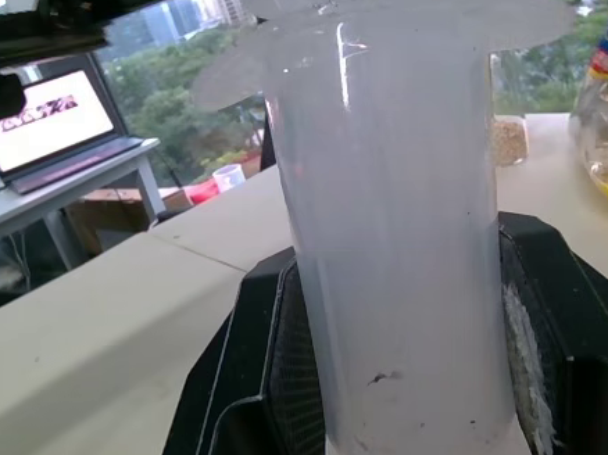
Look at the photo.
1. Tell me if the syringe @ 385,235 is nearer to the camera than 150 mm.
Yes.
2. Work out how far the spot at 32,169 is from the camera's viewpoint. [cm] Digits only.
123.3
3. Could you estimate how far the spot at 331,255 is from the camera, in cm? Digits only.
7.8
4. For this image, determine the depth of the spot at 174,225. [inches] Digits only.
25.5
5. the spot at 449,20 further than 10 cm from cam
No.
